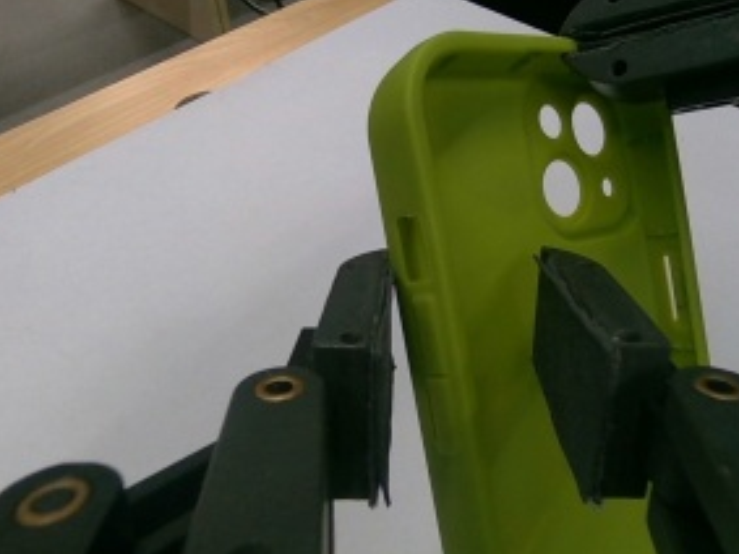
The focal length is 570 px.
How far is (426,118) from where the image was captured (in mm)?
99

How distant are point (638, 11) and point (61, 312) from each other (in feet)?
0.97

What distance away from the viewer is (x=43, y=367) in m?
0.28

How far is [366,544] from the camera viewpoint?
0.743ft

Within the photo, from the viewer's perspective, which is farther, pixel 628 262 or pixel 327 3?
pixel 327 3

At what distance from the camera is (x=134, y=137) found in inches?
15.37

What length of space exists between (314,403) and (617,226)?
0.09 m

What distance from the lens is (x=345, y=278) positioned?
0.09 meters

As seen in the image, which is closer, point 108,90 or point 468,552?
point 468,552

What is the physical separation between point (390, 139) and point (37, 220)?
1.048ft

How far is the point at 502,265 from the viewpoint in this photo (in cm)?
11.0

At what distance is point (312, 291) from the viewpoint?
306 millimetres

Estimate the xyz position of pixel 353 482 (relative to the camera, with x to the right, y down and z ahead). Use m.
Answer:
(-0.002, 0.026, 0.073)

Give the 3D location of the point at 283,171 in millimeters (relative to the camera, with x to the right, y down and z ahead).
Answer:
(-54, -68, 368)

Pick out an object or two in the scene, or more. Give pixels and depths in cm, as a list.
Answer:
- case (468,184): 10.5 cm

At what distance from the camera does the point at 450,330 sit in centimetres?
9.3

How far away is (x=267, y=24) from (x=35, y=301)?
34.5 centimetres

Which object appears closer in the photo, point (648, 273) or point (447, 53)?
point (447, 53)
